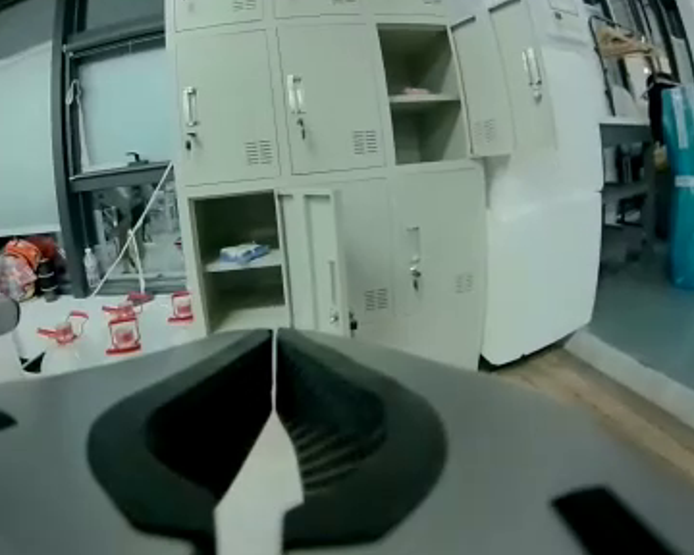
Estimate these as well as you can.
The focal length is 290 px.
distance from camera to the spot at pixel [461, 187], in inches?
About 33.2 inches
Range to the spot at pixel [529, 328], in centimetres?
About 100.3 centimetres
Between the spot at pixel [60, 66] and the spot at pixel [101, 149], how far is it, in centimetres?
About 55.6 centimetres
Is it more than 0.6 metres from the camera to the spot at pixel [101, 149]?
Yep
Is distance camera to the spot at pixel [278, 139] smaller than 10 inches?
Nope
